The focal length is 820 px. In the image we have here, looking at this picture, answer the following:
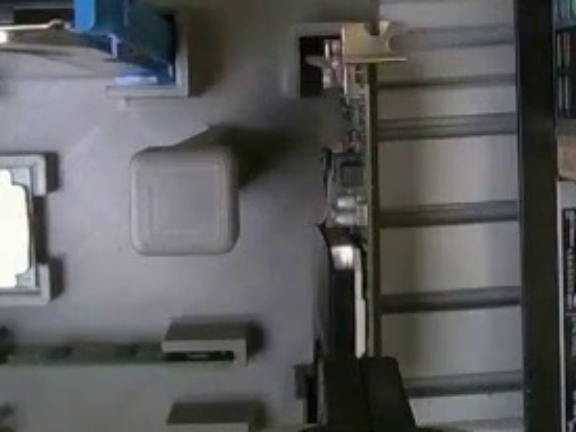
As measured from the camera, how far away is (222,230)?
0.742 feet

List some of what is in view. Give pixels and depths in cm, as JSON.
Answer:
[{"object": "gpu", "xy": [349, 213], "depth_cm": 30.0}]

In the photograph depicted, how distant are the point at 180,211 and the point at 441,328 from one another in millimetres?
191

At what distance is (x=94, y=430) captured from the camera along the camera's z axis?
14.95 inches

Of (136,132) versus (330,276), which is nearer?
(330,276)

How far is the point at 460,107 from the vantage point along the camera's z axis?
14.35 inches

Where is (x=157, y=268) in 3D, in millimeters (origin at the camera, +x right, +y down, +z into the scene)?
(-58, 23, 372)

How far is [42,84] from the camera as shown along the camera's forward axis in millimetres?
360

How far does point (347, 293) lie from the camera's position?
0.295 metres

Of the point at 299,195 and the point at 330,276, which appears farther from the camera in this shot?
the point at 299,195

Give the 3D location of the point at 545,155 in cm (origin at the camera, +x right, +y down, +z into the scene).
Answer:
(11.1, -2.6, 35.1)

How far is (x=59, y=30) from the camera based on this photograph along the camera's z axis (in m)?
0.213

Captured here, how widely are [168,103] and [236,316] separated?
0.328 feet

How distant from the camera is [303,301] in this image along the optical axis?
37.5cm

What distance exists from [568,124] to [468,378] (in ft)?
0.414

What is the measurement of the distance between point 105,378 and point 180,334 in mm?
36

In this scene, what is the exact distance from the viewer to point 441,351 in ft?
1.252
